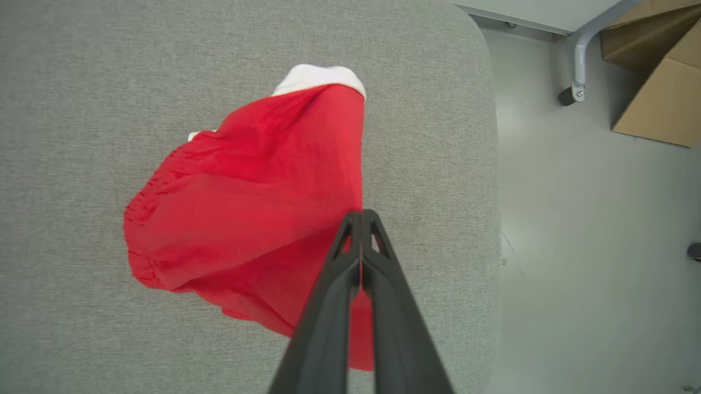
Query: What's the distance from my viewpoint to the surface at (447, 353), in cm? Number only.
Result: 24.0
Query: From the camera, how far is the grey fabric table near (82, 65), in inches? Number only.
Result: 6.8
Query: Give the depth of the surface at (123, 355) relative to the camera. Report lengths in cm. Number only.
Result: 18.6
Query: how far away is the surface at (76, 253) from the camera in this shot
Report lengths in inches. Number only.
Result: 6.8
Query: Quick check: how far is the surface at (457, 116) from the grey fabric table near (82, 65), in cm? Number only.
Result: 29.0
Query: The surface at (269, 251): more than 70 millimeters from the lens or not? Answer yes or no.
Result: Yes
